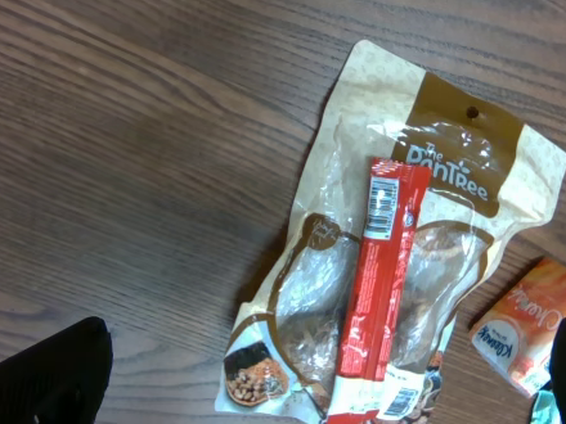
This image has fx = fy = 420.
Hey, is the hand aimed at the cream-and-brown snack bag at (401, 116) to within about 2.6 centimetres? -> no
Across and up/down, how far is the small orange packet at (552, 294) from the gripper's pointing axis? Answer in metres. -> 0.138 metres right, then 0.093 metres down
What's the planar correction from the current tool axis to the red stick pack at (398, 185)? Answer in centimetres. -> 3.9 centimetres right, then 2.1 centimetres down
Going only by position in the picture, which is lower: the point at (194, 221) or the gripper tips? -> the gripper tips
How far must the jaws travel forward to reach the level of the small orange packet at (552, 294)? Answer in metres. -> around 0.127 metres
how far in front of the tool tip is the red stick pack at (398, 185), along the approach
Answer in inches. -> around 5.1 inches
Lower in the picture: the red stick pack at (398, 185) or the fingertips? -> the fingertips
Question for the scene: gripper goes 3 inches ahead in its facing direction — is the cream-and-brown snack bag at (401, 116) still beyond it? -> yes
